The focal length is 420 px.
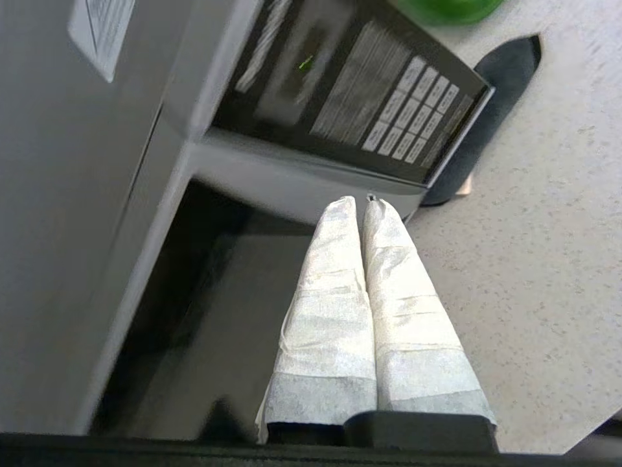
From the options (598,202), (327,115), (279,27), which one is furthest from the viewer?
(598,202)

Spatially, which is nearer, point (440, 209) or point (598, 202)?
point (598, 202)

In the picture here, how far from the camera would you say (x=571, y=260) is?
0.334 metres

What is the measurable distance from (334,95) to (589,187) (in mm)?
232

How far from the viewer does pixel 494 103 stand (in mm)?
365

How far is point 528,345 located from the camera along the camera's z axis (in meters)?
0.352

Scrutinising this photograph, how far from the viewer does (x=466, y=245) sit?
0.388 meters

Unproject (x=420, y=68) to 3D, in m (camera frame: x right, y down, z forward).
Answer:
(0.073, -0.110, 0.277)

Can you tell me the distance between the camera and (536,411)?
0.346 meters

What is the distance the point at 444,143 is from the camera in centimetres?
35.1

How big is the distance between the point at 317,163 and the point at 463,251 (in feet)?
0.665

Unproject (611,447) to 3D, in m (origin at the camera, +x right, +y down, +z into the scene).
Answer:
(0.233, 0.166, 0.315)

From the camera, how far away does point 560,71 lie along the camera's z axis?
34.2cm

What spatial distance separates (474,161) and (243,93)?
265mm

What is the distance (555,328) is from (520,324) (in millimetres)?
27

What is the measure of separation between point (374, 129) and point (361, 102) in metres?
0.028

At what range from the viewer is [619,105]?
1.037 ft

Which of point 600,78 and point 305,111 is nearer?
point 305,111

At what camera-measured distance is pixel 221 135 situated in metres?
0.198

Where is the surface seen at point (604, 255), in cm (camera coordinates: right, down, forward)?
(23.0, 1.7, 32.0)

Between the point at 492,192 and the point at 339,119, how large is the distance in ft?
0.643

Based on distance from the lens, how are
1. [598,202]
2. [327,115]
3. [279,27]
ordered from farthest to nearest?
[598,202] → [327,115] → [279,27]

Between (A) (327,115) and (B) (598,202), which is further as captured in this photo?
(B) (598,202)
